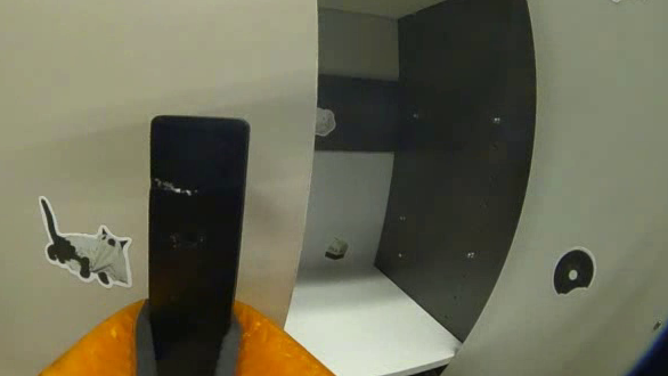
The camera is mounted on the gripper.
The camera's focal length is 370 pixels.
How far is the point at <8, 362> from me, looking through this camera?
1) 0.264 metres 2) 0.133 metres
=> 2) 0.133 metres
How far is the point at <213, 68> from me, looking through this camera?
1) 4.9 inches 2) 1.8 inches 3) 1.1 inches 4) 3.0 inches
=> 1) 4.9 inches
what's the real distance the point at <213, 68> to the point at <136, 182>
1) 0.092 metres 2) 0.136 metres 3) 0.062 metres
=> 3) 0.062 metres
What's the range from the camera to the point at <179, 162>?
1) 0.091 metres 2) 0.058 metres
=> 1) 0.091 metres
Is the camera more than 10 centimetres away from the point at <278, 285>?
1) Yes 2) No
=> 1) Yes
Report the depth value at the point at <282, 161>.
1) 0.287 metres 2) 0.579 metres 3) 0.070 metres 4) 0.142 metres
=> 4) 0.142 metres
